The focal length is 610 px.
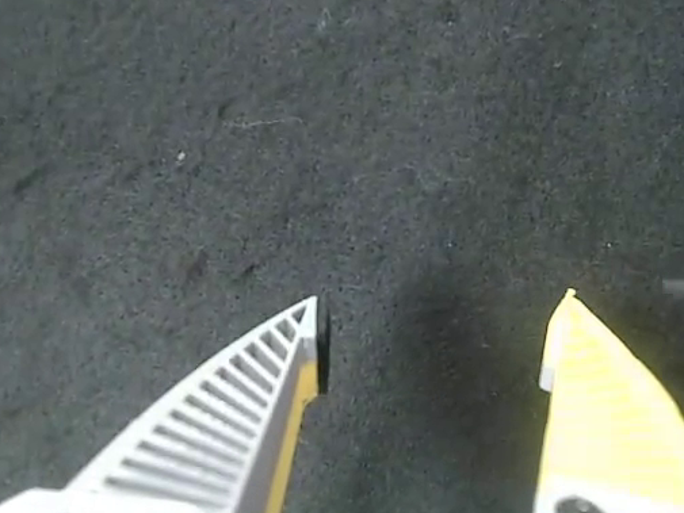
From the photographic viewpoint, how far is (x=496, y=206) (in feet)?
0.51

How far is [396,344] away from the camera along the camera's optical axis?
0.16 metres

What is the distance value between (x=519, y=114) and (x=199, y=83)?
86mm

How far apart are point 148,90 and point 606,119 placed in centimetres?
12.1

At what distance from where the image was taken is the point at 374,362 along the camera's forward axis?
15.6 cm

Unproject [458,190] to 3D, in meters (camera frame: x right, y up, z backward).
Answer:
(0.030, 0.017, -0.156)

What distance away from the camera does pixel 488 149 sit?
156 millimetres

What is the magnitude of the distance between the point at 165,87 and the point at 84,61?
2.5 centimetres

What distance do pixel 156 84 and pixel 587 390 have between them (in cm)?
13.3

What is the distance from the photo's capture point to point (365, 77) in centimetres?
16.1

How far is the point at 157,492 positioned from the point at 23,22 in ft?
0.49

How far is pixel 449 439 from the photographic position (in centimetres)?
15.3

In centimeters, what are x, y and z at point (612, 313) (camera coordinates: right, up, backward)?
(6.6, -1.4, -15.0)

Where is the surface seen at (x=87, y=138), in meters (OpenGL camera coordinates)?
(-0.070, 0.032, -0.170)

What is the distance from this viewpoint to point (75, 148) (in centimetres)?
17.0

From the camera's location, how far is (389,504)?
0.15 meters

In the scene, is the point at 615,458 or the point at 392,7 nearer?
the point at 615,458

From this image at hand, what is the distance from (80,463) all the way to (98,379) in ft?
0.07

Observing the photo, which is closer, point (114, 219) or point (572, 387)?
point (572, 387)

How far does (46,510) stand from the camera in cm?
7.6

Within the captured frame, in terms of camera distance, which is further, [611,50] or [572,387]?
[611,50]
